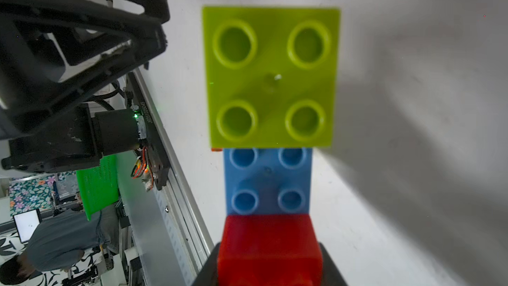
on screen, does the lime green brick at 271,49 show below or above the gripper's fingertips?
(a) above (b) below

(a)

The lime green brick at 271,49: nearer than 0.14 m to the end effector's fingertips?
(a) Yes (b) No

(a)

